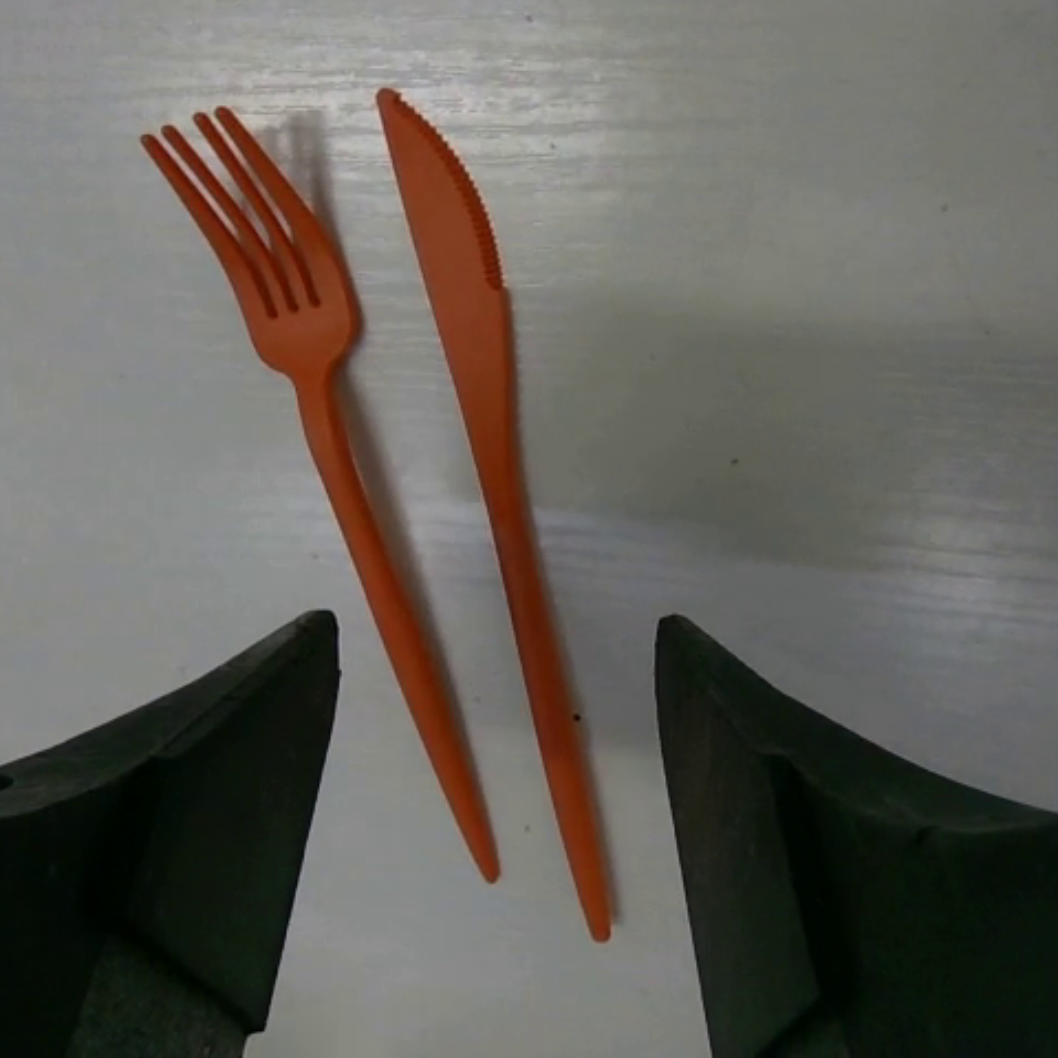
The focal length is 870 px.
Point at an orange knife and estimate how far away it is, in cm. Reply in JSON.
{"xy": [497, 441], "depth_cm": 16.4}
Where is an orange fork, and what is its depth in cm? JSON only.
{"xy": [320, 422], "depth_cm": 16.7}
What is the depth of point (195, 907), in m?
0.09
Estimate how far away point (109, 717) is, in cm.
22.1
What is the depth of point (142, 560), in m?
0.20
